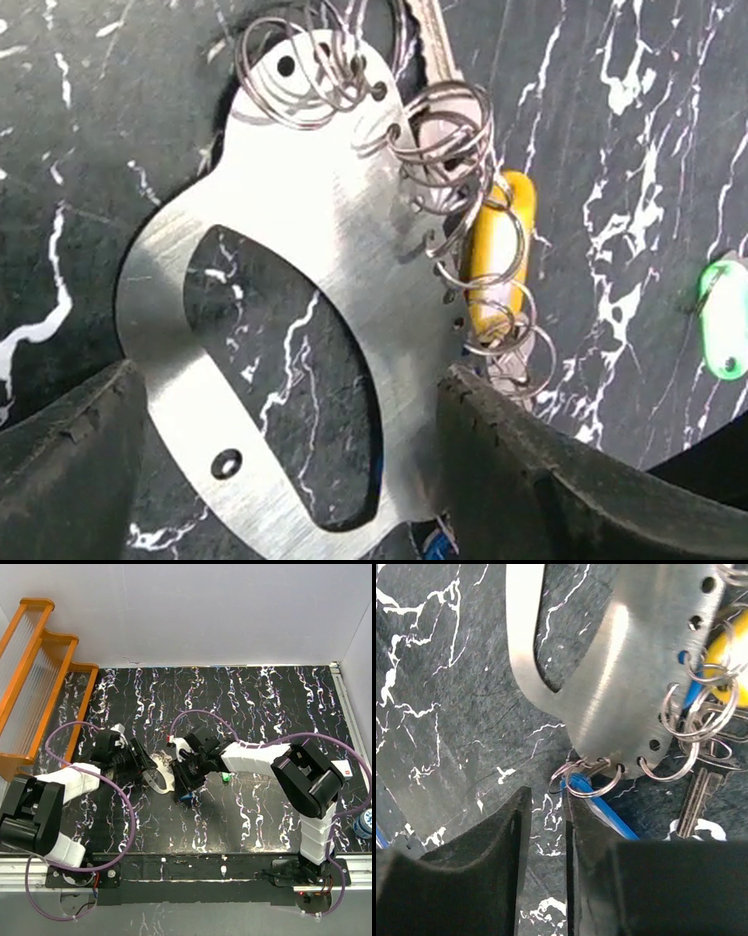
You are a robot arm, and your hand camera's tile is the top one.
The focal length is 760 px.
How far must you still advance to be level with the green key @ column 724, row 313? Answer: 3.9 inches.
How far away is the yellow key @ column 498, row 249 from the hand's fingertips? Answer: 3.3 inches.
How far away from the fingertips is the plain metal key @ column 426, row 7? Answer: 3.4 inches.
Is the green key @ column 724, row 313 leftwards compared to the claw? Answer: No.
